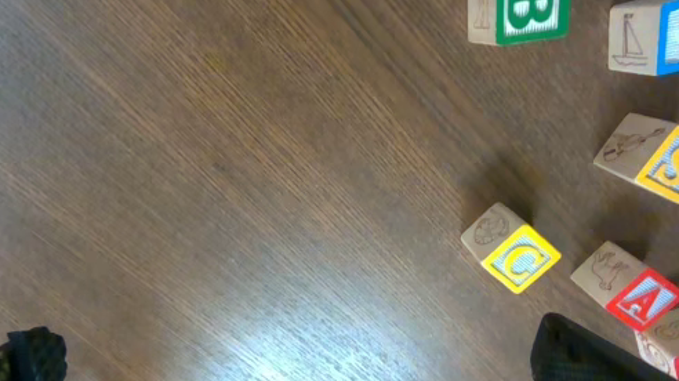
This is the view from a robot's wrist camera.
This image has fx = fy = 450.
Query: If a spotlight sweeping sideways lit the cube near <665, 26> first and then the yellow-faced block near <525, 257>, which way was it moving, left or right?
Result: left
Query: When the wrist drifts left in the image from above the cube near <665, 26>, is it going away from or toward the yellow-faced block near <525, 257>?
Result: toward
